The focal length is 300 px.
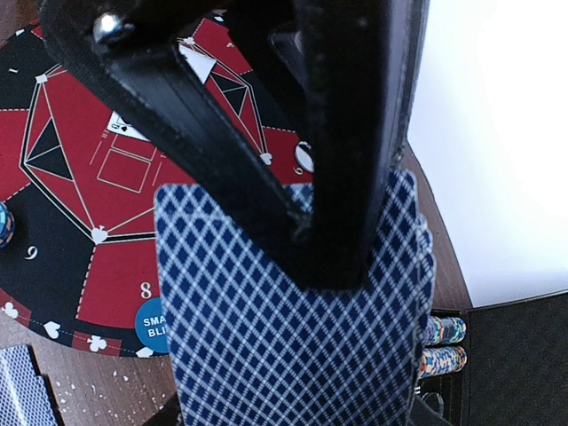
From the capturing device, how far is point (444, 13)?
0.431 meters

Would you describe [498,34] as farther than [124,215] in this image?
Yes

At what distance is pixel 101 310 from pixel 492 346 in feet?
1.611

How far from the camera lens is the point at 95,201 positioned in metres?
0.236

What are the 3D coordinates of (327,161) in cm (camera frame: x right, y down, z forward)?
(0.5, -0.7, 4.0)

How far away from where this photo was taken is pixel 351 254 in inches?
2.03

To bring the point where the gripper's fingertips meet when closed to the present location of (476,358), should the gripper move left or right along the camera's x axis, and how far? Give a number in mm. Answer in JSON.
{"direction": "right", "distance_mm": 280}

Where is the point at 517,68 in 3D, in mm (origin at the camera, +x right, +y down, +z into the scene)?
(375, -231, 354)

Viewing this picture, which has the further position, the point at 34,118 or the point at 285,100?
the point at 34,118

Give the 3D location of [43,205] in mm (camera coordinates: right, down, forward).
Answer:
(-219, -4, 208)

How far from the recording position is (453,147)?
0.481 metres

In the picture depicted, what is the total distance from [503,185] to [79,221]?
0.582 meters

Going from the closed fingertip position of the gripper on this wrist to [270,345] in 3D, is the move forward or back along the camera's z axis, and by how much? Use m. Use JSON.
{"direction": "back", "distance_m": 0.033}

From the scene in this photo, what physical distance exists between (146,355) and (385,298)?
233 millimetres

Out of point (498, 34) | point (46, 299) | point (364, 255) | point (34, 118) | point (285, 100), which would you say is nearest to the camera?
point (364, 255)

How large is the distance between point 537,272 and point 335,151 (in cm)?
54.2

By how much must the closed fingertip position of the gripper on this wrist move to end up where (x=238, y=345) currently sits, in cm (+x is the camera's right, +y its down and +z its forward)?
(-1.2, -2.7, -3.5)

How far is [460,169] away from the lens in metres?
0.478

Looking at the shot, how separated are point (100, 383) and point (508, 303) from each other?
1.672 ft

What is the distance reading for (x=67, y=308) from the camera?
19.3cm

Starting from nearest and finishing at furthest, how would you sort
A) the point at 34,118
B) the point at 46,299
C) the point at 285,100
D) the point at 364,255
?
the point at 364,255, the point at 285,100, the point at 46,299, the point at 34,118

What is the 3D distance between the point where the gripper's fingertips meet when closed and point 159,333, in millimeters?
178

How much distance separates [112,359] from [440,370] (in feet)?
1.223

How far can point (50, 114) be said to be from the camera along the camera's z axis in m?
0.234

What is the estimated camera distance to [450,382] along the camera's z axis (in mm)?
346

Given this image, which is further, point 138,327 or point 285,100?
point 138,327

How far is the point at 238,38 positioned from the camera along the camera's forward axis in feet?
0.275
